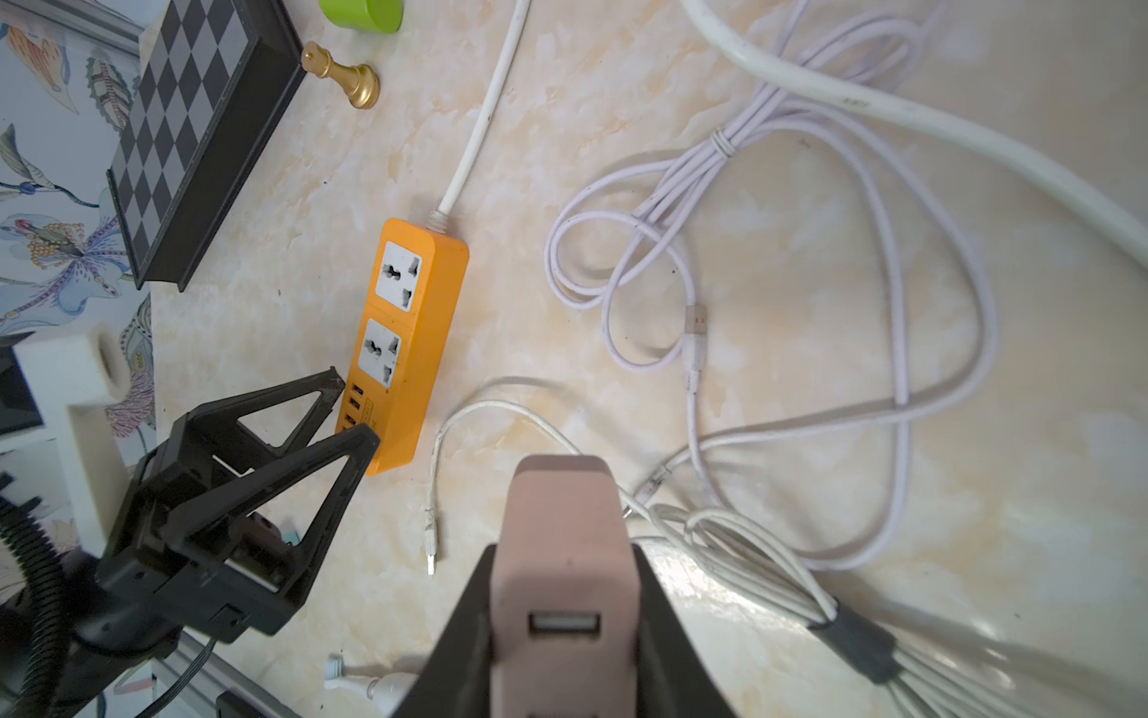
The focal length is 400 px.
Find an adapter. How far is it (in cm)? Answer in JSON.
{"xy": [420, 260], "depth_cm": 23.8}
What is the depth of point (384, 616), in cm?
31.4
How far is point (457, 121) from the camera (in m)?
0.265
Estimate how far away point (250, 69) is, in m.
0.324
